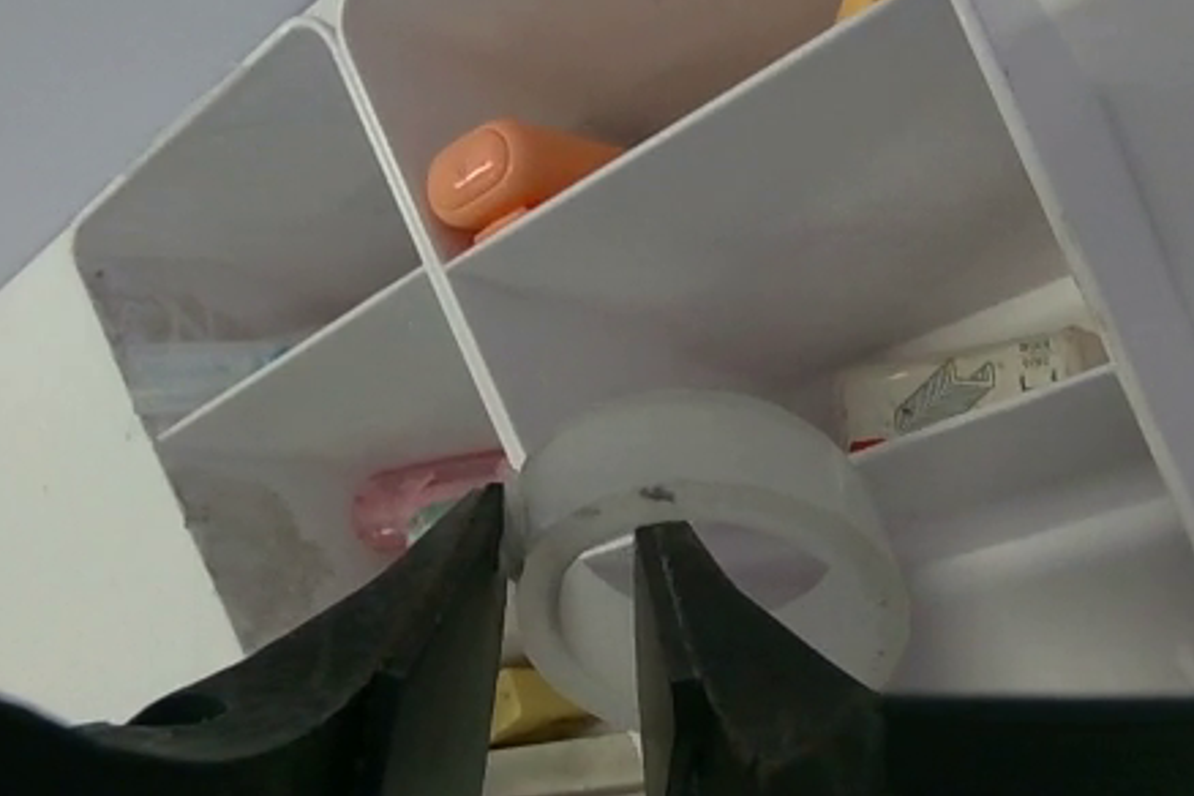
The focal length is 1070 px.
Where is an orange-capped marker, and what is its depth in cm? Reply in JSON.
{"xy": [508, 173], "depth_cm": 17.5}
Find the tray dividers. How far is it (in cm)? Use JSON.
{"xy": [693, 184], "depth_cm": 17.1}
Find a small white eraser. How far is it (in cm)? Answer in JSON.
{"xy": [971, 385], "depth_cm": 22.1}
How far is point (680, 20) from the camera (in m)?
0.20
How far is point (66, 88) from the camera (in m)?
0.48
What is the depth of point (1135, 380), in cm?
13.1
